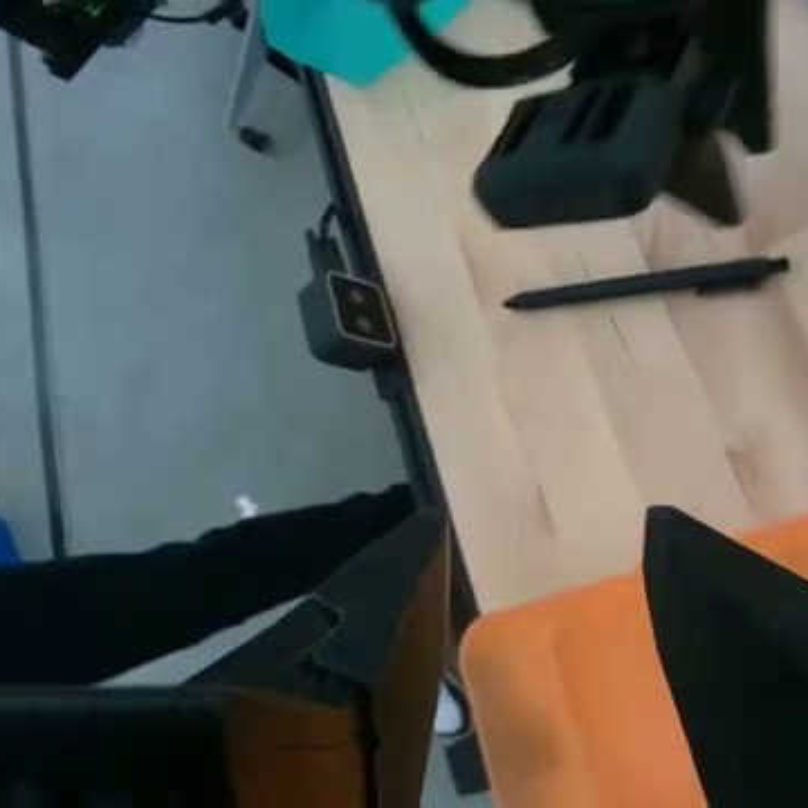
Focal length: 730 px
Query: what's the side-to-side gap from the fingers to the black pen located at column 732, row 277
Give it in mm. Roughly is fine.
Result: right by 100 mm
